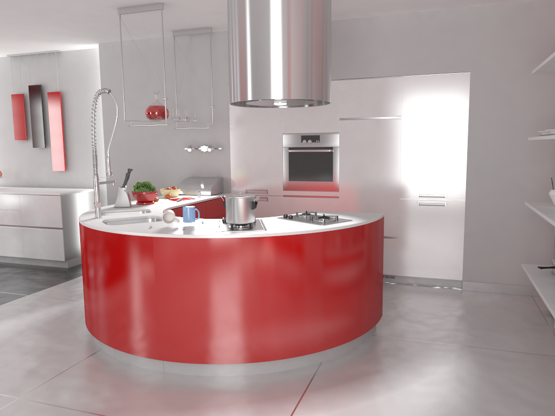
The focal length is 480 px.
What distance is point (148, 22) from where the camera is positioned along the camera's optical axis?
4698 mm

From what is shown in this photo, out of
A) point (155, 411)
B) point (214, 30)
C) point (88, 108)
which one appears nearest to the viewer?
point (155, 411)

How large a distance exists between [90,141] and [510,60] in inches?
189

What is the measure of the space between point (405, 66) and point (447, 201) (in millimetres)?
1339

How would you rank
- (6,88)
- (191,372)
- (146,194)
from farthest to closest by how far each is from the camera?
(6,88) > (146,194) > (191,372)

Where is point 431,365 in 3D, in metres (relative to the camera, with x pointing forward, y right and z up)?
(3.03, 0.97, -0.99)

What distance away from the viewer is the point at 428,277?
15.4 feet

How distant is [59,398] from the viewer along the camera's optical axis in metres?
2.68

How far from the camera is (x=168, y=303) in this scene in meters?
2.86

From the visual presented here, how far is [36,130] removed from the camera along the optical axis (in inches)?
246

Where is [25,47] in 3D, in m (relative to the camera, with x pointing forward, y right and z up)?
(5.81, -3.05, 1.94)

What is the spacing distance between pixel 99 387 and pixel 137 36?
385 centimetres

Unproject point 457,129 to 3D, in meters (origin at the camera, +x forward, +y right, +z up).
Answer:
(4.45, 1.67, 0.73)

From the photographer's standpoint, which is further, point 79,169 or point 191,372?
point 79,169

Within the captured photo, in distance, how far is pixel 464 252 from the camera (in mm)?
4558

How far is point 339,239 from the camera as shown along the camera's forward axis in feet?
9.93

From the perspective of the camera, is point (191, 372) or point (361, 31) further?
point (361, 31)

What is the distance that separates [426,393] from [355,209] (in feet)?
7.84

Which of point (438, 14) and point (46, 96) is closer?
point (438, 14)

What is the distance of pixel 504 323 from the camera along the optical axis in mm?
3739

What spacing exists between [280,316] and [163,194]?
243 centimetres

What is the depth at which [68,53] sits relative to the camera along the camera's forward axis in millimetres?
6009

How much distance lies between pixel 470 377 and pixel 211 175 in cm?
339
